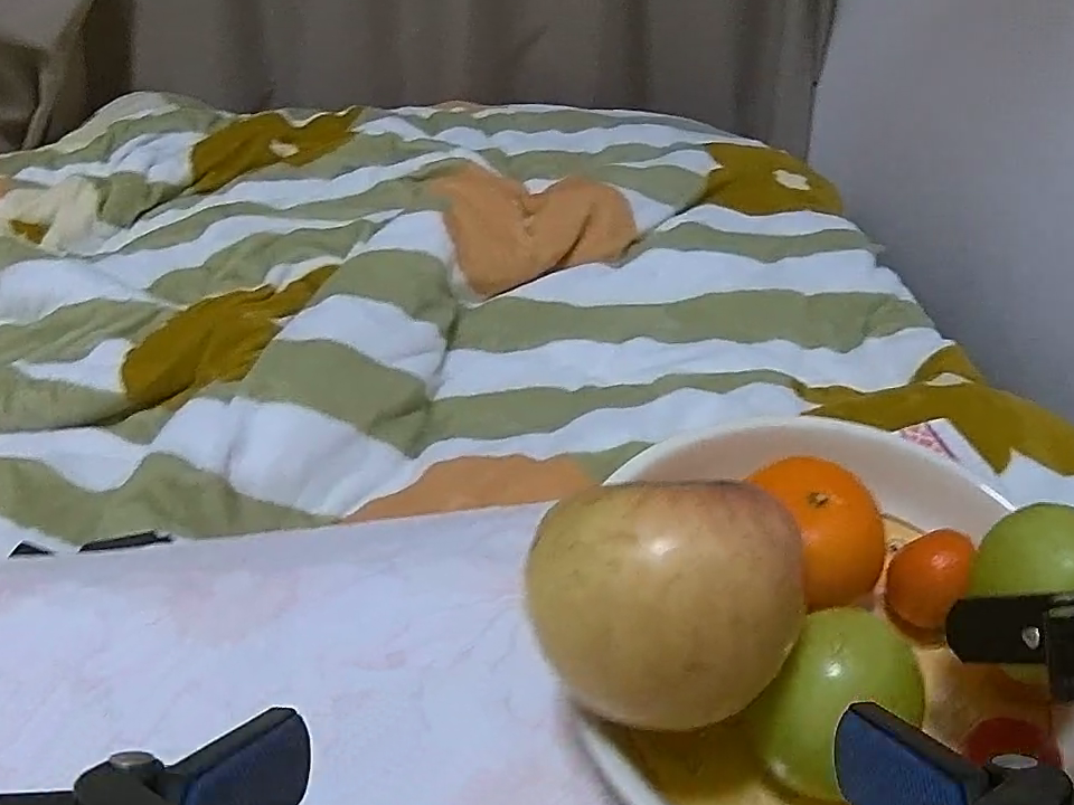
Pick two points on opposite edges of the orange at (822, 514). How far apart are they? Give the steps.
True size ~ 5.2 cm
Edge pixels: (794, 456), (863, 595)
Size in the image = sqrt((863 - 794)**2 + (595 - 456)**2) = 155 px
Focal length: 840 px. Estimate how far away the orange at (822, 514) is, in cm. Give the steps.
Distance from the camera = focal length * true size / size in the image = 840 * 5.2 / 155 = 28.2 cm
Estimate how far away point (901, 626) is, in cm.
28.7
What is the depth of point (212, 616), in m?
0.274
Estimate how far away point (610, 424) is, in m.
0.599
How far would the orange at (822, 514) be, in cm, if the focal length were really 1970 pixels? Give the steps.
Distance from the camera = focal length * true size / size in the image = 1970 * 5.2 / 155 = 66.1 cm
